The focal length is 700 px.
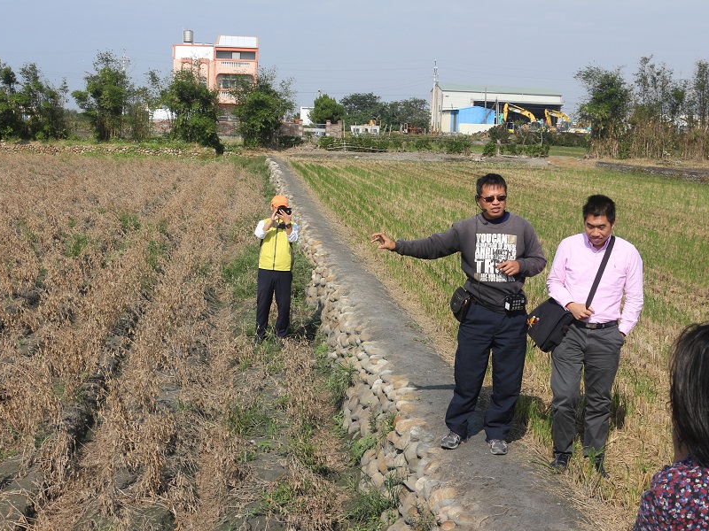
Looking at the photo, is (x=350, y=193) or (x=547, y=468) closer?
(x=547, y=468)

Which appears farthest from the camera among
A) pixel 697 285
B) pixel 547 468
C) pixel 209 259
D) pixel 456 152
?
pixel 456 152

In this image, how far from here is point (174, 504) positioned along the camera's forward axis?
483cm

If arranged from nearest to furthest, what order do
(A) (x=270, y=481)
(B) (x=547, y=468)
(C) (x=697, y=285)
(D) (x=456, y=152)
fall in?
(B) (x=547, y=468) → (A) (x=270, y=481) → (C) (x=697, y=285) → (D) (x=456, y=152)

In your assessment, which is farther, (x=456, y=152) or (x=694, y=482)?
(x=456, y=152)

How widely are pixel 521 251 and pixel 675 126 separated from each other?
152 feet

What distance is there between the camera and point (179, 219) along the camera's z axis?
53.4ft

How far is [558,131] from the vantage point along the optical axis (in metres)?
78.9

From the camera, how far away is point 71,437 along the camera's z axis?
214 inches

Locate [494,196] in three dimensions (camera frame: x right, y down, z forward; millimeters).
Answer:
(878, -432, 4396)

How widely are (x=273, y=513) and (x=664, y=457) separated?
8.70ft

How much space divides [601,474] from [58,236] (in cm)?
1141

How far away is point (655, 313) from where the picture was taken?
8.47 metres

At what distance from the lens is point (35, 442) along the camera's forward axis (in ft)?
17.5

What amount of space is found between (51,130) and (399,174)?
25.7 metres

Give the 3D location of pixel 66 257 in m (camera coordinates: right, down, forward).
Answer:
(-4.57, -0.12, 11.19)

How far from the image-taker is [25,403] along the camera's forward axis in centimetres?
569

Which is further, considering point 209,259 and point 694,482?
point 209,259

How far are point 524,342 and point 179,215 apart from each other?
43.9ft

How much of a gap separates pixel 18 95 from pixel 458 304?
1853 inches

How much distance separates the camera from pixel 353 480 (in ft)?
18.0

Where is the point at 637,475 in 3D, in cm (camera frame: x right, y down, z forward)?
(165, 123, 407)

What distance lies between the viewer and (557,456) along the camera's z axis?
4287 mm
